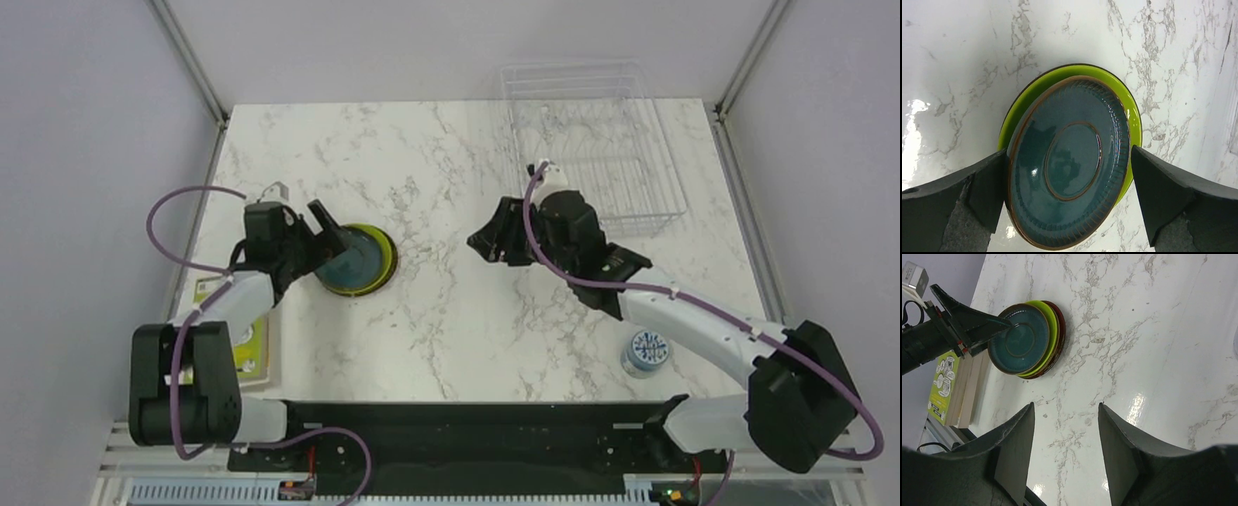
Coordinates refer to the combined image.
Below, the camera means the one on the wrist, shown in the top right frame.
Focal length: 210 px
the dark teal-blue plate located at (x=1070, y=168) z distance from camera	0.170 metres
